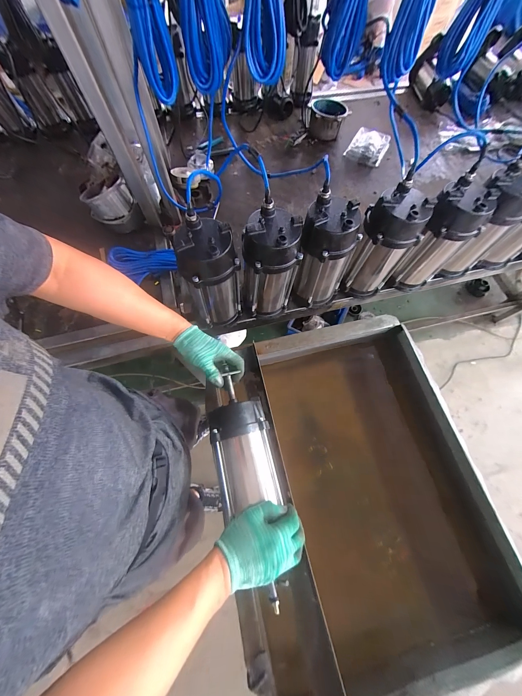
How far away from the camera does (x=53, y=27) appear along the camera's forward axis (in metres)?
0.385

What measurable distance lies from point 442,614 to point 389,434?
390 millimetres

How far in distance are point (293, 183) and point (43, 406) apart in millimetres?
1005

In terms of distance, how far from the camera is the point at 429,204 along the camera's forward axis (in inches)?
19.34

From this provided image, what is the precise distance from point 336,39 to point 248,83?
0.654m

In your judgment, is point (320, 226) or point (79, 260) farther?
point (320, 226)

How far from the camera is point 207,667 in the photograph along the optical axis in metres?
0.967

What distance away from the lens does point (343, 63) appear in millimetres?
521

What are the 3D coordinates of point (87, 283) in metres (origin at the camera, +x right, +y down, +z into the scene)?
(-0.271, -0.101, 0.371)

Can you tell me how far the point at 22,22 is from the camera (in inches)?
20.28

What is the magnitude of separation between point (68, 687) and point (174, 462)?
233mm

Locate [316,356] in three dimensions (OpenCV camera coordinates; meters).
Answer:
(0.197, 0.029, 0.841)

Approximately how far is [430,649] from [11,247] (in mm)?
1012

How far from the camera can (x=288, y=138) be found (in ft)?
3.041

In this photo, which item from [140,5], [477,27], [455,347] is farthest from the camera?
[455,347]

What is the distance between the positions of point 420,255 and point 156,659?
866 millimetres

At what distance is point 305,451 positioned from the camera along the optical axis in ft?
2.400

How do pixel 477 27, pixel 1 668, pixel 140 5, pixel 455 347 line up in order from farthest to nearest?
1. pixel 455 347
2. pixel 477 27
3. pixel 140 5
4. pixel 1 668

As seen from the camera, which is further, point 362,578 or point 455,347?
point 455,347

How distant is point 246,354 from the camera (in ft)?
2.087

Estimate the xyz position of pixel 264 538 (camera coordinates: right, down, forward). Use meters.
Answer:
(0.005, 0.287, 0.359)

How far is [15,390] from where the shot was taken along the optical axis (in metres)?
0.180

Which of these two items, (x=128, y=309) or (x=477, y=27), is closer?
(x=128, y=309)
